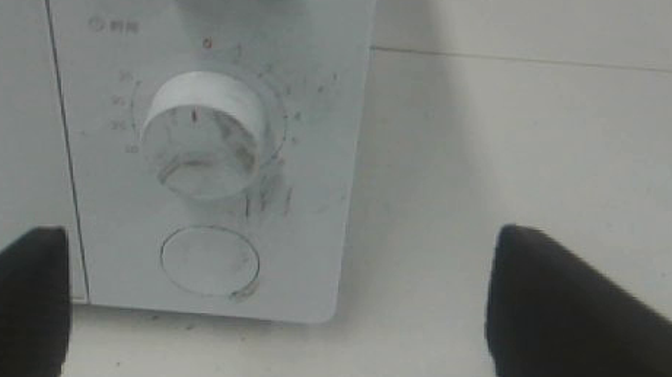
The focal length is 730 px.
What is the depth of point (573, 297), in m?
0.093
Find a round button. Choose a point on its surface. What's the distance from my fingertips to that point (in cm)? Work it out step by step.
Where the fingertips would meet: at (283, 278), depth ≈ 12.0 cm
Round button: at (210, 262), depth ≈ 26.1 cm
Forward = object depth - fingertip depth = 26.1 - 12.0 = 14.1 cm
Right of the fingertips ≈ -2.6 cm
Down from the fingertips ≈ 3.1 cm
Straight-line distance = √(forward² + right² + down²) = √(14.1² + (-2.6)² + 3.1²) = 14.7 cm
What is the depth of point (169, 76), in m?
0.220
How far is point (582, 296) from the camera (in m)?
0.093
